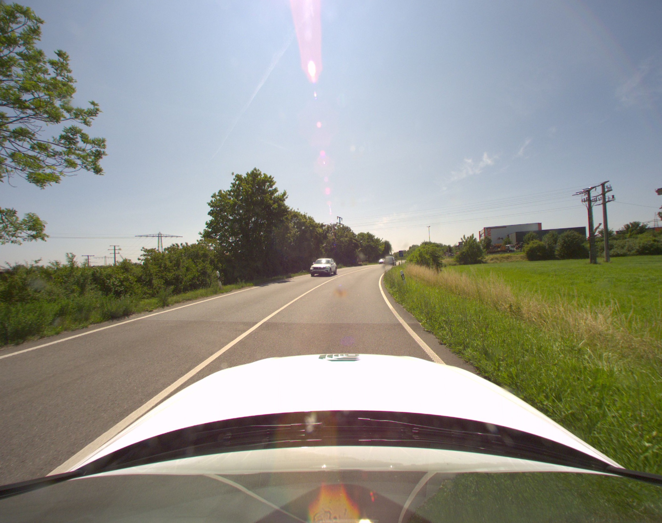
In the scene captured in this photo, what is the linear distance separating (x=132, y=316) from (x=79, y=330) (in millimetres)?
1411

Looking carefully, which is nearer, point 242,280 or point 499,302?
point 499,302

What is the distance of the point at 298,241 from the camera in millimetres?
30041

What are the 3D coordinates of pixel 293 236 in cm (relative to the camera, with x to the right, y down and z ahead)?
(-471, -261, 2745)

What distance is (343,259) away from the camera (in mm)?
51143

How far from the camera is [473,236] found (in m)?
77.9

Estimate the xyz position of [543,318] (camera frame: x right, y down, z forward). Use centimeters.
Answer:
(446, 123, 532)

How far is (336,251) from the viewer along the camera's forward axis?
46458mm

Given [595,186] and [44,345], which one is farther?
[595,186]

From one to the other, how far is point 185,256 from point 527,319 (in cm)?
1518

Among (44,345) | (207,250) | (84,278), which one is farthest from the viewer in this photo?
(207,250)

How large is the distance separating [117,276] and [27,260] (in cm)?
267

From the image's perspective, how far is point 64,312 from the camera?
610 cm

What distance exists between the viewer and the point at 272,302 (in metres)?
8.99

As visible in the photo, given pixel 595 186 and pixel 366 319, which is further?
pixel 595 186

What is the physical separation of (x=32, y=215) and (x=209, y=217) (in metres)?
13.5

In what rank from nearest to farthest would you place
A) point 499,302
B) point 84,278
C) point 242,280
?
point 499,302
point 84,278
point 242,280

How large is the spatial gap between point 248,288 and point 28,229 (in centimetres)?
799

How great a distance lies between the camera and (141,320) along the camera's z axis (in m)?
6.70

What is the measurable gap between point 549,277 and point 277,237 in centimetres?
2787

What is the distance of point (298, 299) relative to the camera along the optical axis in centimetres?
967

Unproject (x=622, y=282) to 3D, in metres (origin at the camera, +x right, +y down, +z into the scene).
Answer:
(20.74, 1.62, 17.91)

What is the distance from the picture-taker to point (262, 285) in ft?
49.3
